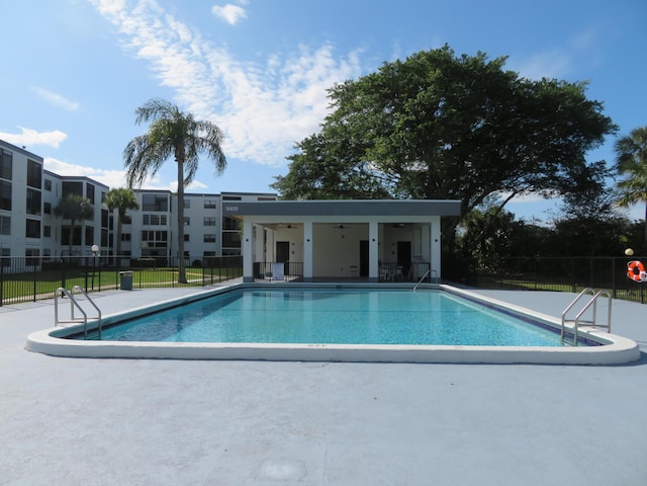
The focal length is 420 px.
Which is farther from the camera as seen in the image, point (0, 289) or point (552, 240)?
point (552, 240)

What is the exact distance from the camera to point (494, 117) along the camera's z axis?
25922 mm

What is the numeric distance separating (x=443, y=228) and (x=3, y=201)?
35380 millimetres

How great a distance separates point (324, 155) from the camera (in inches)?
1214

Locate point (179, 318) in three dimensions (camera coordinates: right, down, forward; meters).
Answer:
(-3.86, 2.02, 11.38)

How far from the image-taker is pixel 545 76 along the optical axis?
27844mm

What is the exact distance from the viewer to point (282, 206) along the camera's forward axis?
67.2 ft

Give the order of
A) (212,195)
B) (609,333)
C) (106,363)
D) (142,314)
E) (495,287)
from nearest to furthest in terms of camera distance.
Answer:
(106,363), (609,333), (142,314), (495,287), (212,195)

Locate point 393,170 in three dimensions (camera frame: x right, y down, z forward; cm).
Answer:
(475, -488, 2866)

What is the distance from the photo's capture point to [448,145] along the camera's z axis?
26.4 m

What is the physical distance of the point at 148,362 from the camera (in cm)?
564

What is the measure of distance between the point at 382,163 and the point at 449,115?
466 centimetres

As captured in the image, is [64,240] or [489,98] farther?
[64,240]

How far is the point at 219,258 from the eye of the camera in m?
21.2

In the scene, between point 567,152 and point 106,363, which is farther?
point 567,152

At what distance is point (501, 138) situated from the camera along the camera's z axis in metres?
26.3

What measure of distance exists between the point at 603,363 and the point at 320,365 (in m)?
3.79

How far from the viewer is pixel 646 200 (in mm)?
22250

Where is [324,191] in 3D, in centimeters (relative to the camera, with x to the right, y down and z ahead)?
(4, -375, 3117)

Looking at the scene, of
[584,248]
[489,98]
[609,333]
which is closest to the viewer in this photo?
[609,333]

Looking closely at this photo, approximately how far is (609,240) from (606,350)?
1116 inches

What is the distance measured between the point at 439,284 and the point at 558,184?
583 inches

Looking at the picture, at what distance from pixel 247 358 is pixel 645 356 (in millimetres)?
5703
